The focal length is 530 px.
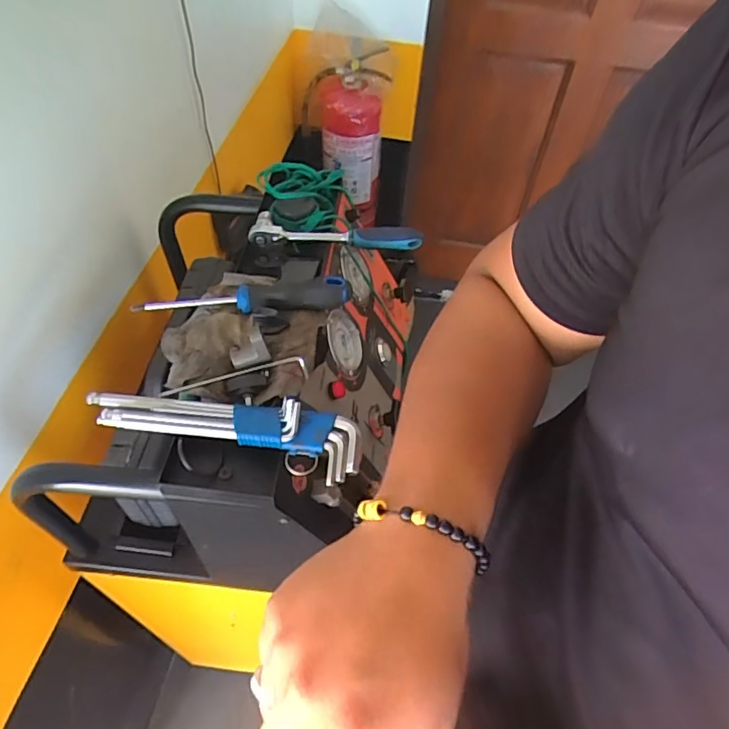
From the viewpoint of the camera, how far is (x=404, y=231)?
1.850 feet

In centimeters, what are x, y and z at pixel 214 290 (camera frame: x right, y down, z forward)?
(-14.6, -7.2, 52.0)

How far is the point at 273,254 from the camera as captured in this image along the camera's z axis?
1.922ft

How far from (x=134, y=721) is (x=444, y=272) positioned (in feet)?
4.729

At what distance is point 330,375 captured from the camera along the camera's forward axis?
1.802ft

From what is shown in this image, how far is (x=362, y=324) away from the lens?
651mm

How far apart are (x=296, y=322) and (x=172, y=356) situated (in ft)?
0.395

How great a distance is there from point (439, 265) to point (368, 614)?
1.585 meters

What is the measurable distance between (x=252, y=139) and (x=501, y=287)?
1.102m

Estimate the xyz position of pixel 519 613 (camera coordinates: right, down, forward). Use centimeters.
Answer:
(8.8, 14.1, 30.1)

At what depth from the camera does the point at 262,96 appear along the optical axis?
1141 millimetres

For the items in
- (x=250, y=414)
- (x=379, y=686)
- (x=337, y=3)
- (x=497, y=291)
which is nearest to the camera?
(x=379, y=686)

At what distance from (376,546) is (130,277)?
69.3 cm

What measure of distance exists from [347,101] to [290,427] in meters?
1.026

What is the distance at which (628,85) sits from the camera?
132.1 cm

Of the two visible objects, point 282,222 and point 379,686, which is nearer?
point 379,686

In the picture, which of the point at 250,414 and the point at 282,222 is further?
the point at 282,222

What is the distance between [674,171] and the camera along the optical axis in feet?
0.756

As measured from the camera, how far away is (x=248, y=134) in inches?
49.61

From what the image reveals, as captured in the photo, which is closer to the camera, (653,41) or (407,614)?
(407,614)

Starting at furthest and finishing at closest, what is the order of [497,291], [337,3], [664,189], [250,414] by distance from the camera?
1. [337,3]
2. [250,414]
3. [497,291]
4. [664,189]

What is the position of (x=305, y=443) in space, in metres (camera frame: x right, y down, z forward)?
(-0.048, 0.063, 0.427)

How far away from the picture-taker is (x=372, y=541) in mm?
259
